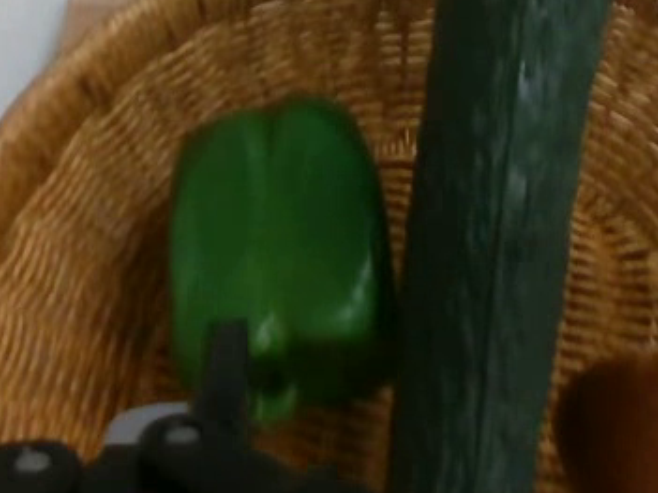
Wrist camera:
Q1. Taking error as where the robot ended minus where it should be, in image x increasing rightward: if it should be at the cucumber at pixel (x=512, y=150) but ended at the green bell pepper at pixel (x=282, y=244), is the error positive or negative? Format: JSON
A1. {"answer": "negative"}

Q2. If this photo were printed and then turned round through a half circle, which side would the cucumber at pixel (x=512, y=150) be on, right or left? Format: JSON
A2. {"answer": "left"}

